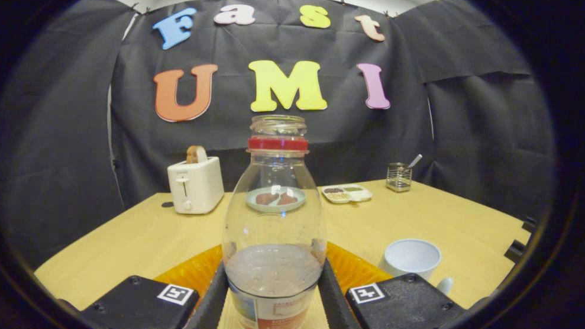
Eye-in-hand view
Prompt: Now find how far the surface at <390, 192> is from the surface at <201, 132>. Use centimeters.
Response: ~79.2cm

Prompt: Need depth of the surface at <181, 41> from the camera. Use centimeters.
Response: ~68.7cm

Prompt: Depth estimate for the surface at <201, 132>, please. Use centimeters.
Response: ~73.8cm

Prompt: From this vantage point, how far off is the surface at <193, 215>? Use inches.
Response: ~19.0in

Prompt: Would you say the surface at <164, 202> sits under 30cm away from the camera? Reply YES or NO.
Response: NO

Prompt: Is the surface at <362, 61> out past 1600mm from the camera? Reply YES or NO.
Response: NO

